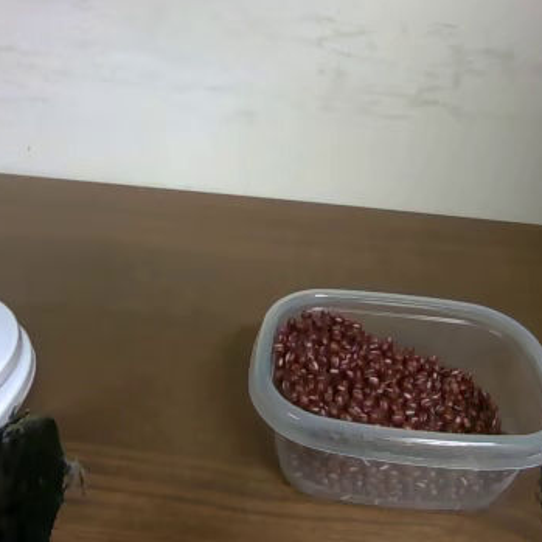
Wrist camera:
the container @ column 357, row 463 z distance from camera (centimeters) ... 24.4
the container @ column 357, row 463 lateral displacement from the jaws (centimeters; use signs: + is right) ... 2.2
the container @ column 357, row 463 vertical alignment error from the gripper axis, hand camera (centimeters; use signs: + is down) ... 11.9
